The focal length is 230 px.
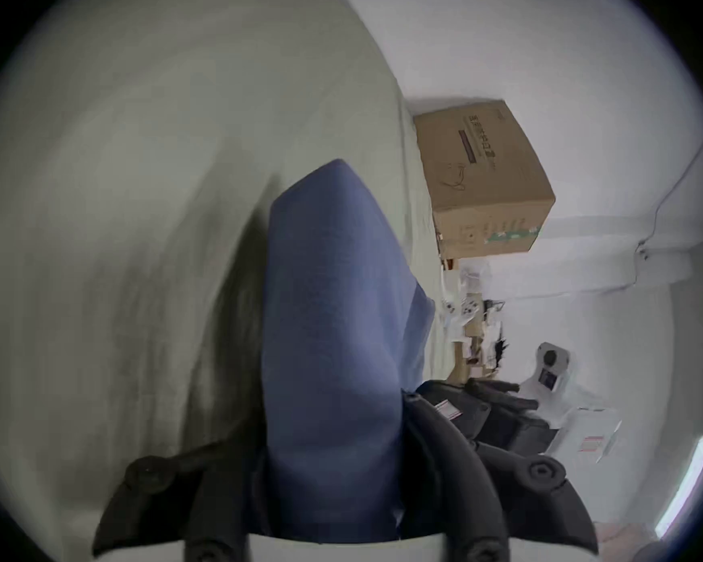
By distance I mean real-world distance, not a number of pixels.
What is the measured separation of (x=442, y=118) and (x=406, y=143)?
26.22 inches

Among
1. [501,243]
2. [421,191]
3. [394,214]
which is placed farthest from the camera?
[501,243]

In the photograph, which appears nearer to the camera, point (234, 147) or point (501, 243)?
point (234, 147)

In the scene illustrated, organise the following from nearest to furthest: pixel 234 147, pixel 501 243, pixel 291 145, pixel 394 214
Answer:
pixel 234 147
pixel 291 145
pixel 394 214
pixel 501 243

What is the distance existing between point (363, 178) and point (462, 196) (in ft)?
2.331

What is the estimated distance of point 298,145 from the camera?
0.117 metres

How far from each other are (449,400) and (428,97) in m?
1.215

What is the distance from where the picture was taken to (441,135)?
850mm

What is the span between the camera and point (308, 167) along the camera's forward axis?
12.7 cm

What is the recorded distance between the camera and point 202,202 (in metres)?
0.068

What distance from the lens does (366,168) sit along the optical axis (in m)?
0.214

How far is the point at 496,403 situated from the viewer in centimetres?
13.0

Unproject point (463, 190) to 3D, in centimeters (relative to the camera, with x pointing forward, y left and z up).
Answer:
(75.4, -41.7, 34.0)

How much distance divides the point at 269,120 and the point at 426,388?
0.672 ft

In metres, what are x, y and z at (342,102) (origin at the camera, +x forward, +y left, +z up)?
(0.181, 0.008, 0.176)

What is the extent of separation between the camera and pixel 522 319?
2.560 m

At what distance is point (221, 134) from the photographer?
73 millimetres

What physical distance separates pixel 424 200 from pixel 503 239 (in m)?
0.594

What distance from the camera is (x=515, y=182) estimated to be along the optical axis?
2.169 feet

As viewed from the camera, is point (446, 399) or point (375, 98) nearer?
point (446, 399)

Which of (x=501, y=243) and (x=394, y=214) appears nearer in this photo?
(x=394, y=214)

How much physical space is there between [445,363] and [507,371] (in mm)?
2708

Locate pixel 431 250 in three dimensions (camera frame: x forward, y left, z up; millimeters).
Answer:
(577, -210, 80)
